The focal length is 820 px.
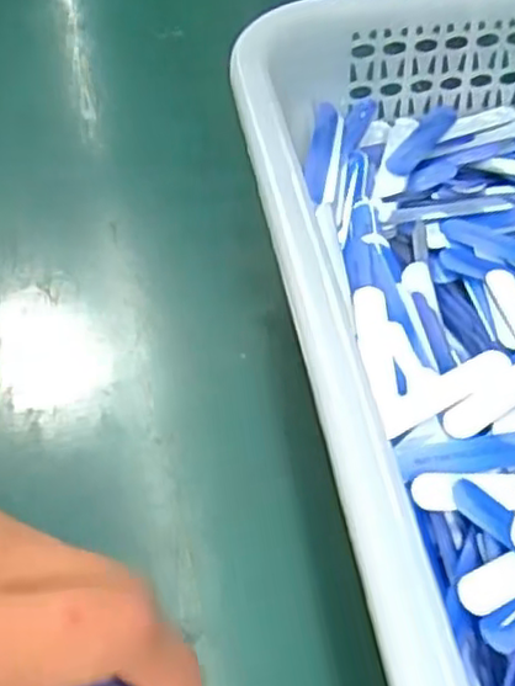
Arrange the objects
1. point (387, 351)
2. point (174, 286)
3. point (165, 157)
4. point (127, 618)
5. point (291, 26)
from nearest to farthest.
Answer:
point (127, 618), point (387, 351), point (291, 26), point (174, 286), point (165, 157)

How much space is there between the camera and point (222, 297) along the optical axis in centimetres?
32.6

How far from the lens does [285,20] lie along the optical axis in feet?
0.977

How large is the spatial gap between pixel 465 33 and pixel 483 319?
12.5cm

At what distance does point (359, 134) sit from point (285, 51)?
44mm

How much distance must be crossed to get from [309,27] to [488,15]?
73 millimetres

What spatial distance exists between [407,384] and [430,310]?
0.100 feet

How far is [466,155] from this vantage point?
12.61 inches

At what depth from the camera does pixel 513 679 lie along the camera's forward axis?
201mm

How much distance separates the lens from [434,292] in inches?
10.94

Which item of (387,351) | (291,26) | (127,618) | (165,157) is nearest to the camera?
(127,618)

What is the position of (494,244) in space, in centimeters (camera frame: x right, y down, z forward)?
(8.3, -3.5, 28.8)

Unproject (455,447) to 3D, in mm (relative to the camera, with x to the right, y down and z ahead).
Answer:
(57, 30, 242)

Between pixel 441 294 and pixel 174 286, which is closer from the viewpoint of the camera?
pixel 441 294

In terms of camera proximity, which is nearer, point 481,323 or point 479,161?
point 481,323

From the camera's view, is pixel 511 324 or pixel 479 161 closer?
pixel 511 324

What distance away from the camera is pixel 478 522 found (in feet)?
0.754

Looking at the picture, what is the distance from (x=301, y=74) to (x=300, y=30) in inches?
0.64

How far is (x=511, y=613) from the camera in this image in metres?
0.215

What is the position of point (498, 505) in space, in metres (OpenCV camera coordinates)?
(0.067, 0.045, 0.233)

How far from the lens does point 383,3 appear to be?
0.306 m

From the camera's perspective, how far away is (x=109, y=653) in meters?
0.183
